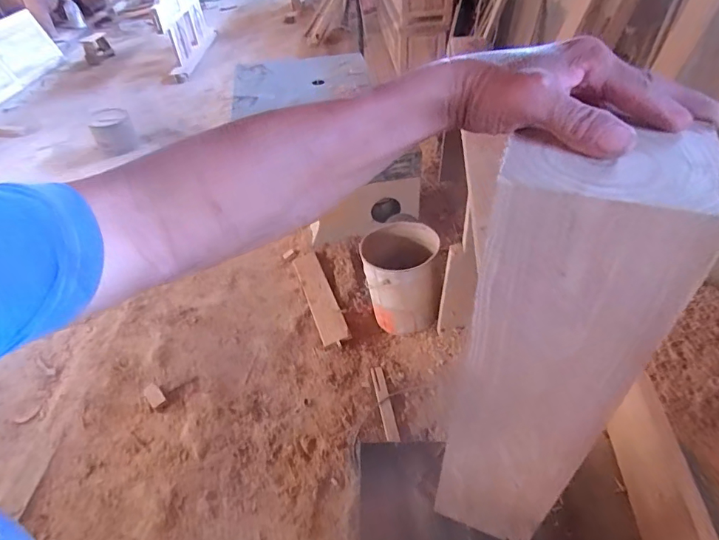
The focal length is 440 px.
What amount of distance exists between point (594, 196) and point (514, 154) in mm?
58

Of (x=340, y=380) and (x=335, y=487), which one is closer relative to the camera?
(x=335, y=487)

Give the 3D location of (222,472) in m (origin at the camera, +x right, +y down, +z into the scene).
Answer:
(-0.431, 0.636, 1.397)

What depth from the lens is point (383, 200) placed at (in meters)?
2.091

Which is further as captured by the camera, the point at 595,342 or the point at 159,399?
the point at 159,399

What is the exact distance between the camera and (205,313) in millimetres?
2005

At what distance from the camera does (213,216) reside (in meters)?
0.287

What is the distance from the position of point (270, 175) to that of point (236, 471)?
1.352 m

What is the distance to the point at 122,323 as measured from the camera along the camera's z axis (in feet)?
6.297

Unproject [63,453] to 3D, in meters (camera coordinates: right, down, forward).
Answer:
(-1.010, 0.625, 1.508)

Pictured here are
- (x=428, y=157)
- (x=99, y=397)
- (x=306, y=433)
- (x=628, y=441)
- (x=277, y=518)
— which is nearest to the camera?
(x=628, y=441)

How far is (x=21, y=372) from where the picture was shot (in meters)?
1.733

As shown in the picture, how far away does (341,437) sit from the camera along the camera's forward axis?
5.032 ft

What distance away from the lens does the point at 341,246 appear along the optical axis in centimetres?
214.6

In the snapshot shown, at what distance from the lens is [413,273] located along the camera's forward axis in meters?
1.583

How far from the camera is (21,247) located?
0.218m

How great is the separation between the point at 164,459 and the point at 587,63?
5.223 feet

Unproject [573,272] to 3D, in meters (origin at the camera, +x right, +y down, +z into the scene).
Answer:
(0.130, 0.001, 0.273)

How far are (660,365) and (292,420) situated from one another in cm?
109.5

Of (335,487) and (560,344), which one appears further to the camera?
(335,487)

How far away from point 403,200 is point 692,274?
1.919 meters

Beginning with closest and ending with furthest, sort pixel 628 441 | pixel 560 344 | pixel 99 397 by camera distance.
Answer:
pixel 560 344 < pixel 628 441 < pixel 99 397

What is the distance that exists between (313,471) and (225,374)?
0.542 metres
